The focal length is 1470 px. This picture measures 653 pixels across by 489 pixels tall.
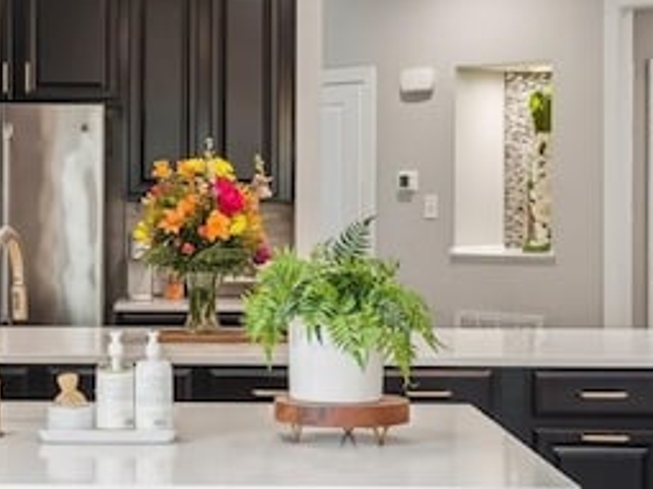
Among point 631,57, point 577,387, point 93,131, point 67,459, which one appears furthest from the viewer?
point 631,57

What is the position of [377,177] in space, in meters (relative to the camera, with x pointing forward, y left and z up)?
(8.74, -0.30, 0.39)

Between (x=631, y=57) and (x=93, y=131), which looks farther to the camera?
(x=631, y=57)

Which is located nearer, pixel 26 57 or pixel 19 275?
pixel 19 275

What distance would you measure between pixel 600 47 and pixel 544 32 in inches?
14.2

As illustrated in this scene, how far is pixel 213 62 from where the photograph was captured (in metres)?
6.56

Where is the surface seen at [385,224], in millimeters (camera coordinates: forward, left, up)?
(8722, -344, 122)

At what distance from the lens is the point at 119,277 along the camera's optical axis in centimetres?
667

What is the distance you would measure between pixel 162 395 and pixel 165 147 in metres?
3.98

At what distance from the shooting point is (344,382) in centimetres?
263

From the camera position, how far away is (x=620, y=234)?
24.8 ft

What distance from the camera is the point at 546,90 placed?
8.29 m

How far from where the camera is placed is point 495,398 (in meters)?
4.29

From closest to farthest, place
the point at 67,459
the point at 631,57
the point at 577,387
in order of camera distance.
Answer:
the point at 67,459 < the point at 577,387 < the point at 631,57

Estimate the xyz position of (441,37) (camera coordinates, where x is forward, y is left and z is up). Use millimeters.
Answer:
(8338, -649, 1173)

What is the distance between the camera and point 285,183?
21.6 feet

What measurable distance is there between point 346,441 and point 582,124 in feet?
17.0

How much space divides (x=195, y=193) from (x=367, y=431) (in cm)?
158

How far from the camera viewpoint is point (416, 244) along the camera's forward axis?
8534 millimetres

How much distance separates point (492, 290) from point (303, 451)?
559cm

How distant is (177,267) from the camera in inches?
168

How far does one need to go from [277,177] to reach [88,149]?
90 cm

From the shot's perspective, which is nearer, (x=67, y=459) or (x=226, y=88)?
(x=67, y=459)
